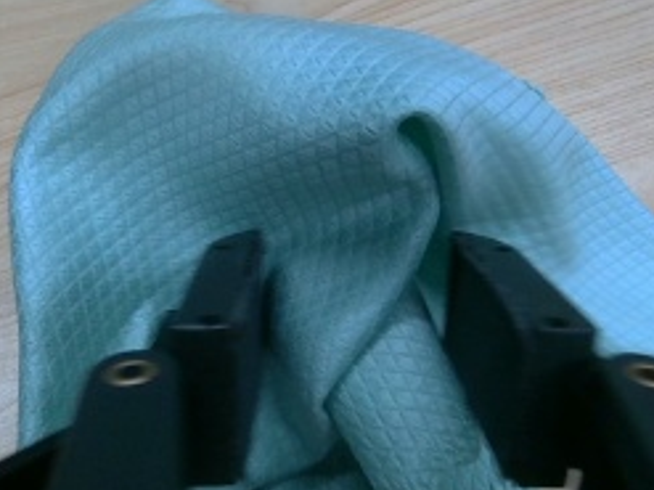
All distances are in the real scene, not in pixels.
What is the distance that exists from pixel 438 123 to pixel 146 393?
54mm

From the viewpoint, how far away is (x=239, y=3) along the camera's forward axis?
0.577 feet

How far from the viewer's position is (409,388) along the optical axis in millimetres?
85

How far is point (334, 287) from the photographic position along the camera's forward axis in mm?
90

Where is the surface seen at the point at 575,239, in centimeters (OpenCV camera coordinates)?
(4.9, -0.1, 11.5)

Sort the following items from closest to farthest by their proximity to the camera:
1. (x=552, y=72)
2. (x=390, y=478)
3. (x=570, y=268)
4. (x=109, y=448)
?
(x=109, y=448) → (x=390, y=478) → (x=570, y=268) → (x=552, y=72)

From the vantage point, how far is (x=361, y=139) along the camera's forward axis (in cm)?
8.3

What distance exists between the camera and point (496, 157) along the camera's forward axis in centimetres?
9.2

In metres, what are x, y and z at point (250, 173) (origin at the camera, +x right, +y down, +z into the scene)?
(-0.012, -0.011, 0.088)

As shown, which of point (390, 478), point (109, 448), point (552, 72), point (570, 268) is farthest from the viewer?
point (552, 72)

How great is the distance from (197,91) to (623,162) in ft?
0.39

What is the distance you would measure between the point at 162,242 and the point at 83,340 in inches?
0.80

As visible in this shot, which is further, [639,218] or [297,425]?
[639,218]

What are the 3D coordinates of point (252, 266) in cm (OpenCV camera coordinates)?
(-1.1, 0.3, 8.6)

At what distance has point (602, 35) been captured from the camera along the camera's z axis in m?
0.18

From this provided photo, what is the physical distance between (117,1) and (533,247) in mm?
144

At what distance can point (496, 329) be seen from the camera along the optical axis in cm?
7.8

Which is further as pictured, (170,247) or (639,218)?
(639,218)

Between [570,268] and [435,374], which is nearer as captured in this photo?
[435,374]

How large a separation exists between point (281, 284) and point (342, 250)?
0.01 meters

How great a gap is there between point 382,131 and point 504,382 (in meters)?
0.04

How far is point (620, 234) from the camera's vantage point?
0.403 ft

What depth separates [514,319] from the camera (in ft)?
0.24
